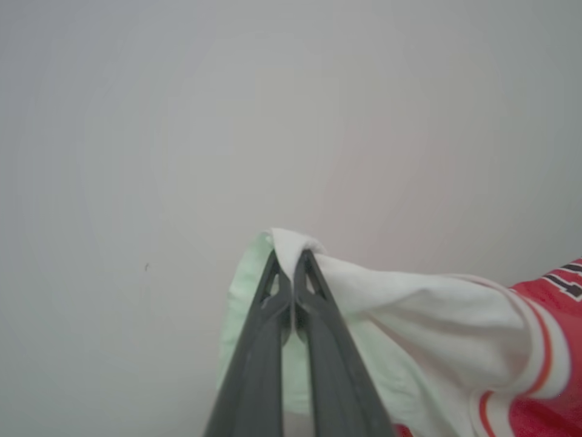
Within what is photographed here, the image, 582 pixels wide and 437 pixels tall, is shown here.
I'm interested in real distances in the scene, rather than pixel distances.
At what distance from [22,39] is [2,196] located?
0.490 feet

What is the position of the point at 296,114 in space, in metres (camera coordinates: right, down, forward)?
(0.005, -0.112, 0.318)

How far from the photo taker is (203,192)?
312 millimetres

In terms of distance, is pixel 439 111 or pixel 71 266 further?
pixel 439 111

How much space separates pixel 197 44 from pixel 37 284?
0.289 meters

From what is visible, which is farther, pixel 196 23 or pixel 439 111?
pixel 439 111

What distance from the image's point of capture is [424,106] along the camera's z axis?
0.348 meters

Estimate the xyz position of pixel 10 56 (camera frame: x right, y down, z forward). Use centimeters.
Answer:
(-26.2, -15.1, 26.2)

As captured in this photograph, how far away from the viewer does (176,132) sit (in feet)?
0.967

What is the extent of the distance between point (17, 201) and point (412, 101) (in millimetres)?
426

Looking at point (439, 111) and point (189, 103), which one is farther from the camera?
point (439, 111)

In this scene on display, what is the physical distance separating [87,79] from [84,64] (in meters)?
0.014

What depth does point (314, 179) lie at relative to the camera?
0.341 metres

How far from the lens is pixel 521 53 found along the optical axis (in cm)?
34.3

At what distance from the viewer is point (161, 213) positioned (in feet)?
1.012

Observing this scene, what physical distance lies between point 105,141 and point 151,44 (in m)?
0.105

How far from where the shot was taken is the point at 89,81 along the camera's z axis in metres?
0.276

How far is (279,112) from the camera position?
1.028ft

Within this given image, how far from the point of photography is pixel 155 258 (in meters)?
0.316

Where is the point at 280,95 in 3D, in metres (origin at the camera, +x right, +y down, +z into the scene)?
(-0.011, -0.129, 0.310)

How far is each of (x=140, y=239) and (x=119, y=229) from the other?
2.3 centimetres
